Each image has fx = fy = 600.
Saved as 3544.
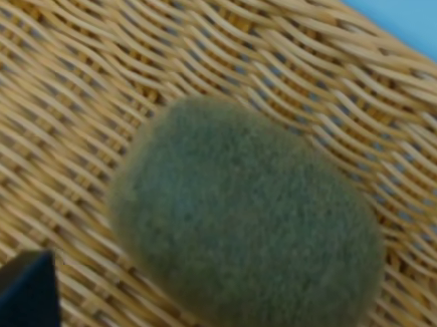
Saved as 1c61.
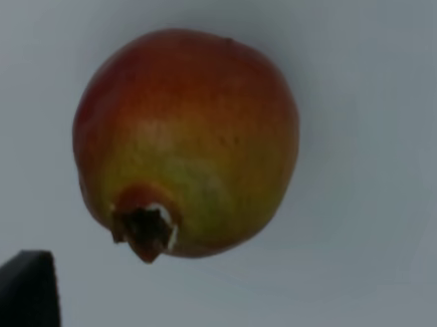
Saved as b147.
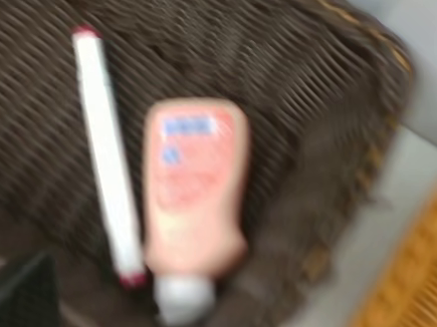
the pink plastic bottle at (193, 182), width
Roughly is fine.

~49 mm

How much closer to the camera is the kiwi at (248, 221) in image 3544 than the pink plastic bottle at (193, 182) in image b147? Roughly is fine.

155 mm

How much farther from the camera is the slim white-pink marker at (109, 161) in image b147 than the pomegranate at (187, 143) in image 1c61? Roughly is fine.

153 mm

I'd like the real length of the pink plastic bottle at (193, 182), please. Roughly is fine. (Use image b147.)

~110 mm

